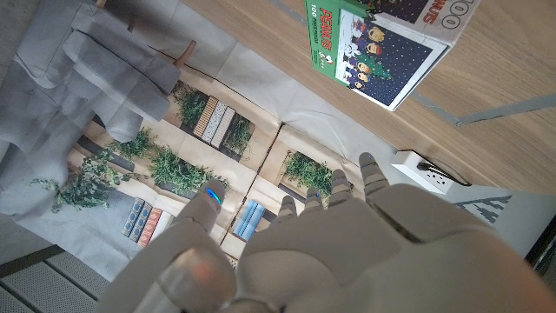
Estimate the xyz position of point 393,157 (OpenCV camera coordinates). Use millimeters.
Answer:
(378, -15, 617)

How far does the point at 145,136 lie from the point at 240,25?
420 millimetres

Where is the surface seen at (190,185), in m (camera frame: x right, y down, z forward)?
(-0.279, 0.069, 0.636)

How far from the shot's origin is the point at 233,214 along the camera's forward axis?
65.7 centimetres

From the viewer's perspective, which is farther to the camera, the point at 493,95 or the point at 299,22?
the point at 299,22

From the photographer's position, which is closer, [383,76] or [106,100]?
[383,76]

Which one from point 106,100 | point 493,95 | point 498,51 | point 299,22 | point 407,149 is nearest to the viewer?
point 498,51

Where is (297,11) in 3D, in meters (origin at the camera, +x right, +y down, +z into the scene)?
(0.038, -0.242, 0.336)

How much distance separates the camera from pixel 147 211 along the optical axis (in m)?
0.652

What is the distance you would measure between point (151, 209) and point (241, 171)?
0.327m

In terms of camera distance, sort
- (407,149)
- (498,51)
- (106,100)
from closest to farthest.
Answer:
(498,51)
(407,149)
(106,100)

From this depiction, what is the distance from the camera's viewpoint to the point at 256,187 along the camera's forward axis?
64.9cm

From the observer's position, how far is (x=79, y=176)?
616 mm

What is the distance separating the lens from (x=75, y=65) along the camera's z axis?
658 mm

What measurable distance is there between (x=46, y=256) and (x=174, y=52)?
5.168ft

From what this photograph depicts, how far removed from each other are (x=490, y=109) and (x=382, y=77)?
0.540 feet

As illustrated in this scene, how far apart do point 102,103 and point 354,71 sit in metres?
0.780

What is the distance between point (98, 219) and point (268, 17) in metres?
0.798

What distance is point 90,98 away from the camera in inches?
26.02

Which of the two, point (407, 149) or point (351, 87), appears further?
point (407, 149)

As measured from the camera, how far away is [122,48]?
653 mm

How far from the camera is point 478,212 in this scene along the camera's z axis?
0.636 meters

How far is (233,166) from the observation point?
24.96 inches
